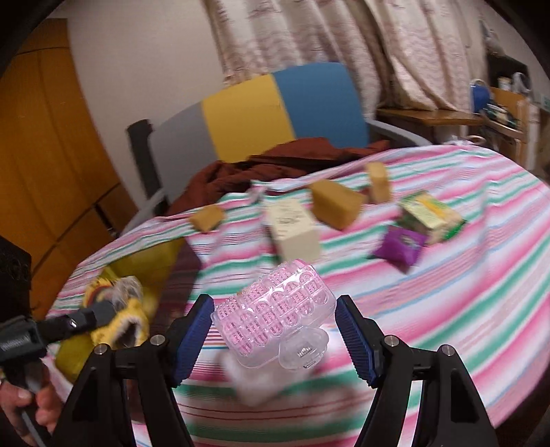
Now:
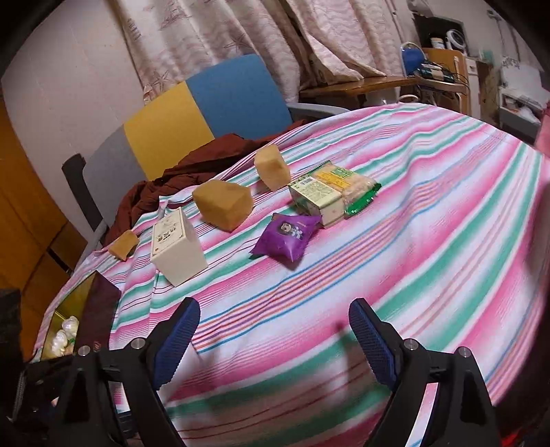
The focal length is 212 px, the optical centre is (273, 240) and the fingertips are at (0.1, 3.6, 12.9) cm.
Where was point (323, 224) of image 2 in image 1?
[426, 242]
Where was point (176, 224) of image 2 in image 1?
[298, 212]
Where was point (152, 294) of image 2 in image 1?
[256, 273]
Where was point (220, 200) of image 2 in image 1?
[340, 201]
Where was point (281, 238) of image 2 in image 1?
[402, 247]
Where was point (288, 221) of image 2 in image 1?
[406, 235]
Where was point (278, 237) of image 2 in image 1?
[401, 245]
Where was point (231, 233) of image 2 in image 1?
[342, 232]
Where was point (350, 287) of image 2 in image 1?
[446, 296]
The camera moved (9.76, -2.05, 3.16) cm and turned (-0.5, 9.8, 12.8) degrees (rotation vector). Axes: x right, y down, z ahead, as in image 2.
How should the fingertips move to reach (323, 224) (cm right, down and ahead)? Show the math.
Same point in image 1: (426, 242)
Lens distortion: too large to triangulate
Estimated depth ~ 21.2 cm
Right of the camera = (x - centre x) * depth / focal length = (323 - 273) * 21.2 / 212 = 5.0 cm
Down from the camera = (y - centre y) * depth / focal length = (224 - 240) * 21.2 / 212 = -1.6 cm
From the fingertips = (right, down, depth) - fingertips = (5.0, -1.6, 21.2) - (0.1, 3.6, 12.9) = (4.9, -5.2, 8.3) cm
If I closed now, would that point be between the fingertips? no
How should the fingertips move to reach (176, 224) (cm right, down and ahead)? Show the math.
Same point in image 1: (298, 212)
Lens distortion: too large to triangulate
Estimated depth ~ 24.1 cm
Right of the camera ~ -12.0 cm
Down from the camera ~ -2.0 cm
From the fingertips = (right, down, depth) - fingertips = (-12.0, -2.0, 24.1) - (0.1, 3.6, 12.9) = (-12.1, -5.6, 11.2) cm
If I closed now, would that point be between the fingertips? no
